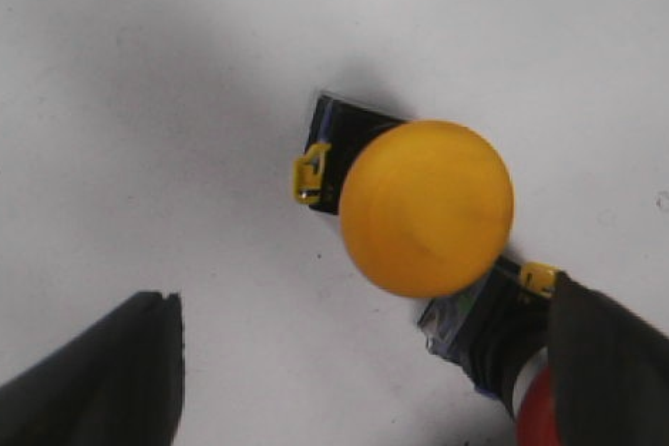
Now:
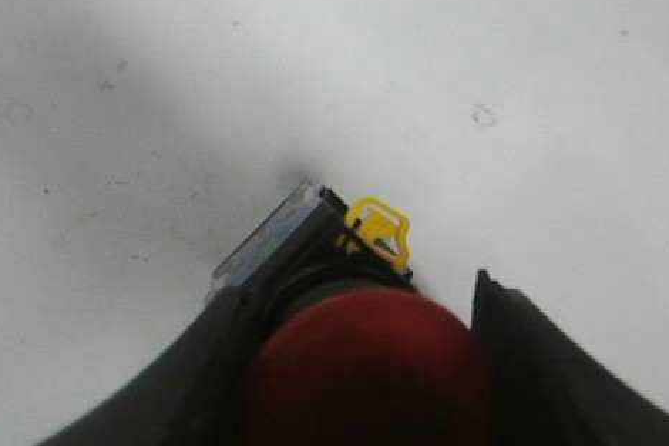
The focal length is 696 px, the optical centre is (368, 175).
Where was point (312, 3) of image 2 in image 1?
[530, 116]
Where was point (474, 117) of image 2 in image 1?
[658, 203]
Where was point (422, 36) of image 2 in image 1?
[617, 139]
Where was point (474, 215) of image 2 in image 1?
[653, 289]
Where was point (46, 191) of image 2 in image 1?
[325, 262]
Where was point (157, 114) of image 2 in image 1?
hidden
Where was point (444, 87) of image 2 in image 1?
[634, 181]
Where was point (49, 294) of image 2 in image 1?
[320, 340]
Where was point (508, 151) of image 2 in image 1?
out of view
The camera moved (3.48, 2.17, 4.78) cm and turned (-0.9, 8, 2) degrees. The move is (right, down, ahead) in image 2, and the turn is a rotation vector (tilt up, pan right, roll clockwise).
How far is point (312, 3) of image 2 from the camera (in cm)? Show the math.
Match in image 1: (530, 116)
Lens distortion: small
Without the rotation = (530, 116) rotated by (0.9, -8, -2) degrees = (428, 103)
Shift in x = 428 - 312 = 116 px
Pixels from centre = 428 - 368 = 60 px
Depth = (focal length * move right - pixels from centre * move ahead) / shift = (696 * 3.48 - 60 * 4.78) / 116 = (2422.08 - 286.8) / 116 = 2135.28 / 116 = 18.4 cm
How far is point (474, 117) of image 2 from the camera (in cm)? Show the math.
Match in image 1: (658, 203)
Lens distortion: small
Without the rotation = (658, 203) rotated by (0.9, -8, -2) degrees = (550, 183)
Shift in x = 550 - 474 = 76 px
Pixels from centre = 550 - 368 = 182 px
Depth = (focal length * move right - pixels from centre * move ahead) / shift = (696 * 3.48 - 182 * 4.78) / 76 = (2422.08 - 869.96) / 76 = 1552.12 / 76 = 20.4 cm
